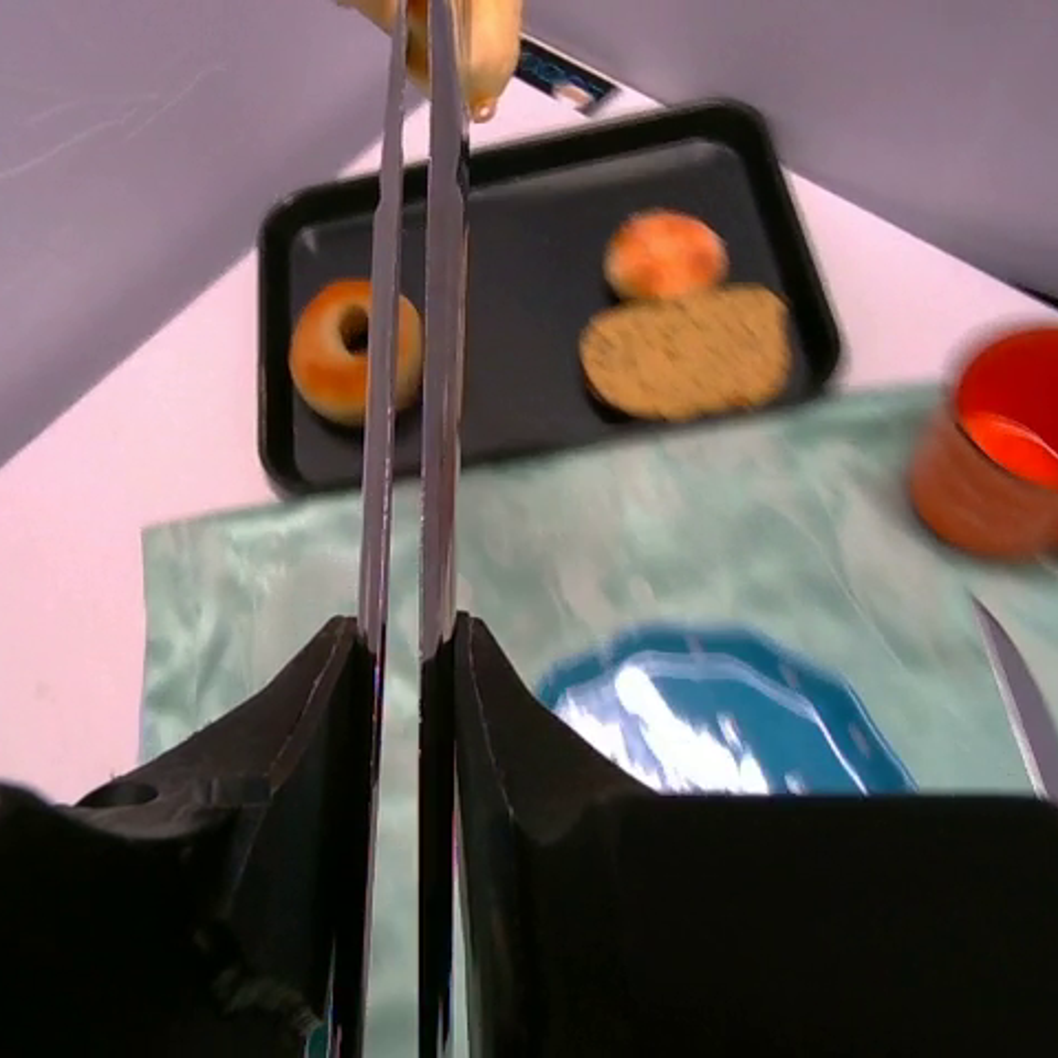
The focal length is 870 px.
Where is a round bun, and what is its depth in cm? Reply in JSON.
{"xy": [666, 254], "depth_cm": 49.8}
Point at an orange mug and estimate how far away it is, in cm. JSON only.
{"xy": [1039, 435], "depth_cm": 41.4}
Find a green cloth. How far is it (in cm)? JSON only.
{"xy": [768, 523], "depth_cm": 45.6}
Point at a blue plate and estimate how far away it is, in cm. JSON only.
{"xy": [704, 710], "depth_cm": 41.9}
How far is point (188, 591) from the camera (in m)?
0.51
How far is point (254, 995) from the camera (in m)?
0.07
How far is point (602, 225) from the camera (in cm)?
55.7
